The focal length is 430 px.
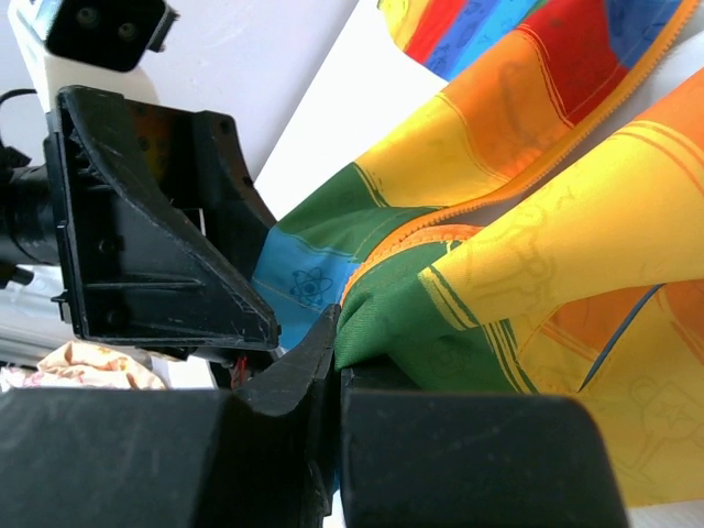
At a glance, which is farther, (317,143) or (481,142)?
(317,143)

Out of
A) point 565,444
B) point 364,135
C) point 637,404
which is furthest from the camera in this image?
point 364,135

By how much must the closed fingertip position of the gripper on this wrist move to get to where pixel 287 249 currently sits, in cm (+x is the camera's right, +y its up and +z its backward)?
(-2.8, 2.4, -5.0)

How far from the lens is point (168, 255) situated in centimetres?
16.8

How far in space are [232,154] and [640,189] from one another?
18.1 centimetres

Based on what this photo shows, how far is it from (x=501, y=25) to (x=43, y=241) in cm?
40.8

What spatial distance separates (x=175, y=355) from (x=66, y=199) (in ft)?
1.082

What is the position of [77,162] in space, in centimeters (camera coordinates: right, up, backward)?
(-11.1, 3.8, -16.7)

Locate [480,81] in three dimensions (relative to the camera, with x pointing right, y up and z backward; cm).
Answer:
(6.3, 9.6, -23.0)

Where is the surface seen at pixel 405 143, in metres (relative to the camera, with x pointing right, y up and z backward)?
(0.022, 0.060, -0.220)

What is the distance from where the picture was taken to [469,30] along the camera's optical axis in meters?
0.441

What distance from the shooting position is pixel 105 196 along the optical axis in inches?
6.81

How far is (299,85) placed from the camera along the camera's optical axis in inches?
29.27

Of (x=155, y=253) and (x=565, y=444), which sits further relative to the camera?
(x=155, y=253)

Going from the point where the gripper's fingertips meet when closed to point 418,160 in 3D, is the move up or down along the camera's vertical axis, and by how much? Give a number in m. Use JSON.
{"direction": "up", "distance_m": 0.071}

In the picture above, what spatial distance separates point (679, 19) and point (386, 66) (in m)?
0.347

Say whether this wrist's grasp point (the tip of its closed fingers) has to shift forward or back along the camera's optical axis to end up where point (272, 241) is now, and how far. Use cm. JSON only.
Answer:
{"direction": "forward", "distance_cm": 5.3}

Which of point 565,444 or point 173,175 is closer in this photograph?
point 565,444

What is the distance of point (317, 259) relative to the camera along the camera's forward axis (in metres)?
0.193

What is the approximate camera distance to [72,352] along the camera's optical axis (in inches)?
27.22

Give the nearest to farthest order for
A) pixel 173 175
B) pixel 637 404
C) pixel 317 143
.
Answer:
1. pixel 637 404
2. pixel 173 175
3. pixel 317 143

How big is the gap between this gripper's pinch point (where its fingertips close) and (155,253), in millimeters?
82

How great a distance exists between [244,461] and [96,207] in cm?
16.8

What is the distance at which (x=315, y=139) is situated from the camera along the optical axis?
2.061ft

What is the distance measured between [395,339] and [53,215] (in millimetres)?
182

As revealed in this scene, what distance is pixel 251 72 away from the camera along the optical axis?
2.301 feet

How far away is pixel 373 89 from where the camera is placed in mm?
551
